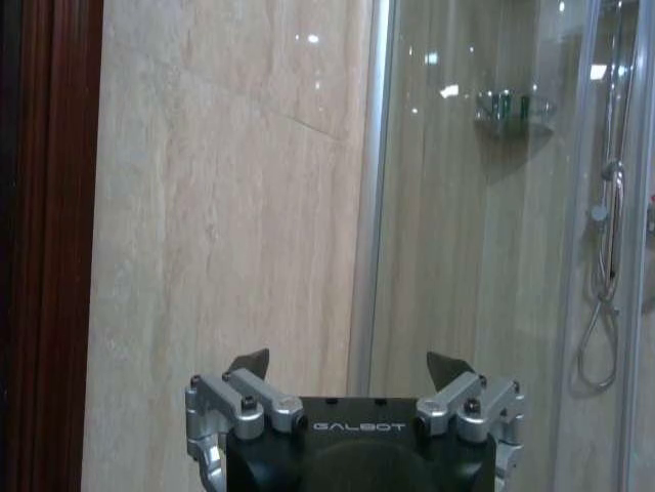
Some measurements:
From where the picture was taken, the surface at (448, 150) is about 654 millimetres away.
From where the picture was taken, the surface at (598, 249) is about 494 millimetres away.
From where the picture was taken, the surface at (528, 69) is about 575 millimetres away.
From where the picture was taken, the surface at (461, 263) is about 627 millimetres away.
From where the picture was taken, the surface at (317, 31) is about 618 millimetres away.
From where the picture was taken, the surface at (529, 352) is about 545 millimetres away.
